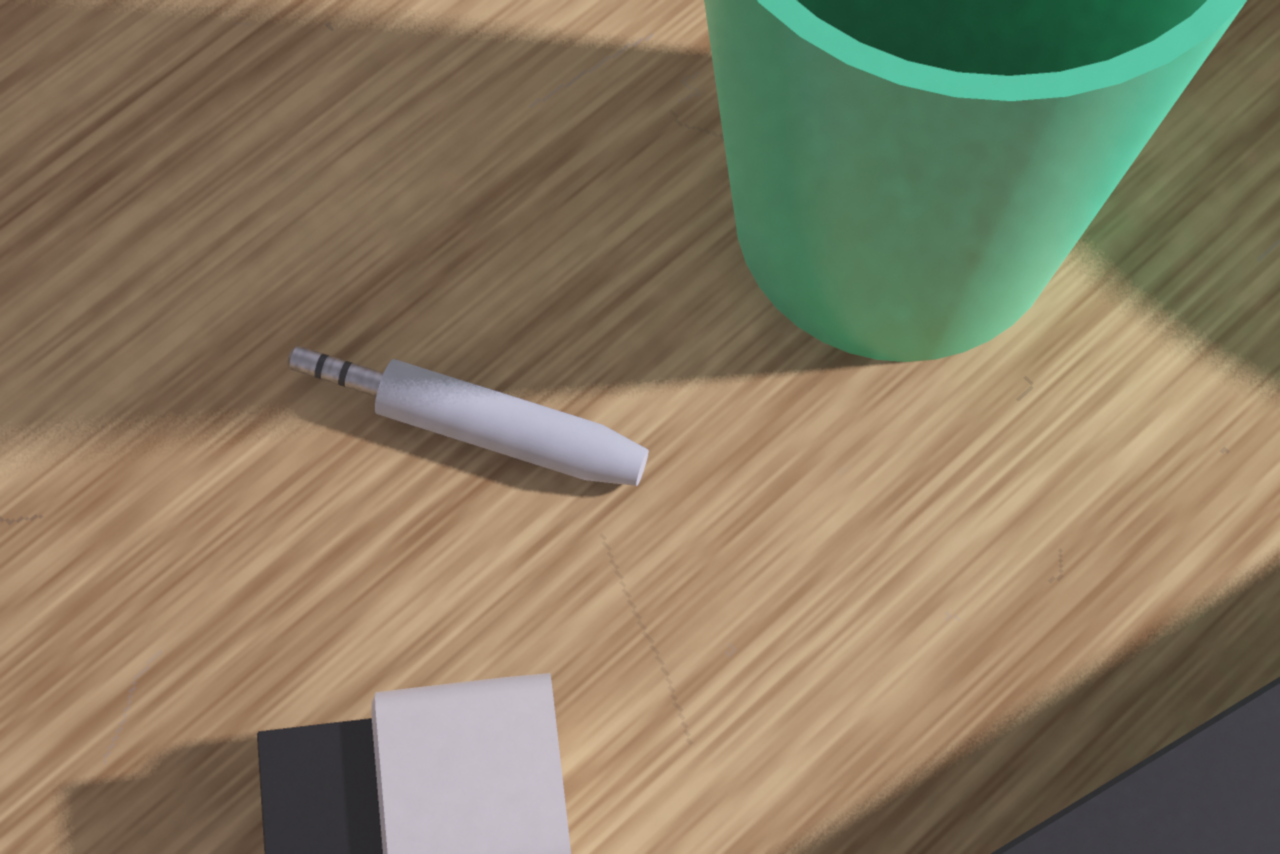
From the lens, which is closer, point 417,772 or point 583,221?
point 417,772

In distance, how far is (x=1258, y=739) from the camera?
0.929 ft

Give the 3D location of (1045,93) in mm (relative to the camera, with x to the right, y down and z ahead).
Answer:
(42, -35, 246)

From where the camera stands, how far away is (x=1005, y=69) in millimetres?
335

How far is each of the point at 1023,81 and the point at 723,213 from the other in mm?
98

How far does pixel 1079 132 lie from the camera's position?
258mm

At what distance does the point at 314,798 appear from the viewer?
0.956ft

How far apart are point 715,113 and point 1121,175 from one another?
76 mm

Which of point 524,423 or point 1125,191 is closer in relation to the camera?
point 524,423

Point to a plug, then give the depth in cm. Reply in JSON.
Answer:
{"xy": [485, 418], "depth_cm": 32.0}

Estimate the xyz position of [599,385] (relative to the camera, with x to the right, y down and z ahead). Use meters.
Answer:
(-0.006, -0.006, 0.330)

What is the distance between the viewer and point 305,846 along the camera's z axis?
0.948ft

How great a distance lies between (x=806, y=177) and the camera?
11.10 inches

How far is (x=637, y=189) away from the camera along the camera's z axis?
342 mm

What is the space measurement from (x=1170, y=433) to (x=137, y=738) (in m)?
0.146

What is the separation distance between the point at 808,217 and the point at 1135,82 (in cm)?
5.5

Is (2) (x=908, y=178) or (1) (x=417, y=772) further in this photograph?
(1) (x=417, y=772)

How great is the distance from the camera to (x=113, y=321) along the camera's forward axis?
0.333 metres
